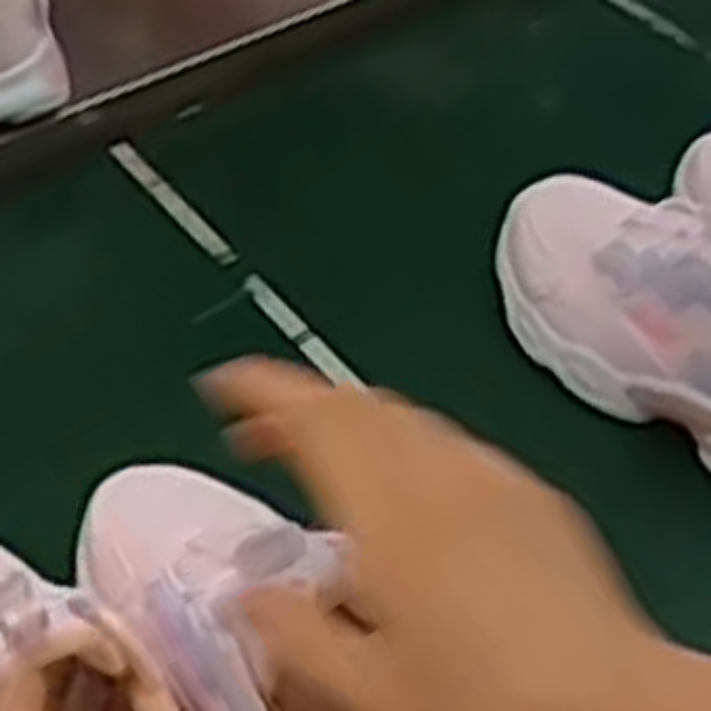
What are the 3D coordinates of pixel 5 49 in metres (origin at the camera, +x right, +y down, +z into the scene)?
(-0.174, -0.152, 0.753)

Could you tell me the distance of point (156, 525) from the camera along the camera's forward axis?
58.1cm

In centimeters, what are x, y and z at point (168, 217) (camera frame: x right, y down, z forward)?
(-9.6, -7.1, 78.5)

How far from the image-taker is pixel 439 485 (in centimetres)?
40.9

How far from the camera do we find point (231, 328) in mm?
741

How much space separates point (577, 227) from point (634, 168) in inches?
10.95

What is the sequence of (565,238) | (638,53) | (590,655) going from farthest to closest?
1. (638,53)
2. (565,238)
3. (590,655)

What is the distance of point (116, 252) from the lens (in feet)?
2.561

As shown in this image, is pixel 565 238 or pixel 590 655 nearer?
pixel 590 655

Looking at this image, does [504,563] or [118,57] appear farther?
[118,57]

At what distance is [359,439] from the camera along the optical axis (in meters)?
0.414

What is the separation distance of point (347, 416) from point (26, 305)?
39.4 cm

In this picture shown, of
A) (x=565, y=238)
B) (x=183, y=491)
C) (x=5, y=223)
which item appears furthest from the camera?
(x=5, y=223)

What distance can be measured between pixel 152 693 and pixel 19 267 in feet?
1.108

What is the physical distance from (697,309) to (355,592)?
0.268 metres

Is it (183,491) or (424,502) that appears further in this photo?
(183,491)

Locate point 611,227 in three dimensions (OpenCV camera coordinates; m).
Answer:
(0.114, -0.057, 0.690)

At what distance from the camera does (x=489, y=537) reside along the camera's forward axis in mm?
403

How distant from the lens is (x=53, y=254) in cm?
78.7

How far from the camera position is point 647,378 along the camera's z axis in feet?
2.178

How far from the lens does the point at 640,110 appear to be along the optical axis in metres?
0.935

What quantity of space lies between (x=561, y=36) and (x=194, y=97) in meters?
0.245

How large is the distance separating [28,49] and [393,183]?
36.8 cm
